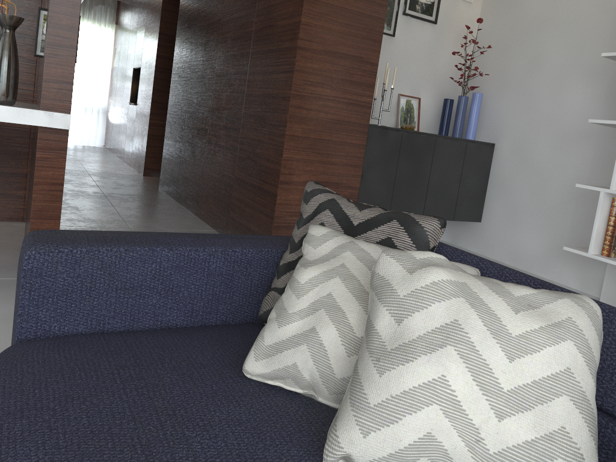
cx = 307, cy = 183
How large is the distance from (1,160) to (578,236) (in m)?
3.54

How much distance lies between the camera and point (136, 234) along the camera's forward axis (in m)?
1.37

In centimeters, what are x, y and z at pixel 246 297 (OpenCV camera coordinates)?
(-17, 31, 143)

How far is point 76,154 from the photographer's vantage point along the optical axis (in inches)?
292

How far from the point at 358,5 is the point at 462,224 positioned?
191 centimetres

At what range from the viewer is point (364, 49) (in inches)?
124

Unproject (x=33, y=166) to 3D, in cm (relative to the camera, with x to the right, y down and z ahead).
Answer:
(-113, -7, 220)

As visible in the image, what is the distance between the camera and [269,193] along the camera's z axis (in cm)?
312

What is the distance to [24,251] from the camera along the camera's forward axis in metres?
1.18

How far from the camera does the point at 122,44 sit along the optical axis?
8.31 metres

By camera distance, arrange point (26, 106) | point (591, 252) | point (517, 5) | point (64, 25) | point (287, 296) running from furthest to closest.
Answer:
point (517, 5) > point (591, 252) > point (26, 106) > point (64, 25) > point (287, 296)

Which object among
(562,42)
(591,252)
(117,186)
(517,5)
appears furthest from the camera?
(117,186)

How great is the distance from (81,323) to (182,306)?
24 centimetres

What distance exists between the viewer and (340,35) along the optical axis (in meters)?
3.05

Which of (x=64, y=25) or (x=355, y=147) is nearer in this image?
(x=64, y=25)

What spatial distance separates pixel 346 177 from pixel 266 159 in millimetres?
493

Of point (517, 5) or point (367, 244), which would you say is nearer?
point (367, 244)

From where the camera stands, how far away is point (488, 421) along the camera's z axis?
778 millimetres

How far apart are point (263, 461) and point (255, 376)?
22cm

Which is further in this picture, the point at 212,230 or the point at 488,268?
the point at 212,230

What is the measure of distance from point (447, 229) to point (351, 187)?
1.33m

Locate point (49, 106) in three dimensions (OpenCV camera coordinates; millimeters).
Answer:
(-1007, -299, 2066)

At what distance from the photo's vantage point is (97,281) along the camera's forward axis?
1.24 m
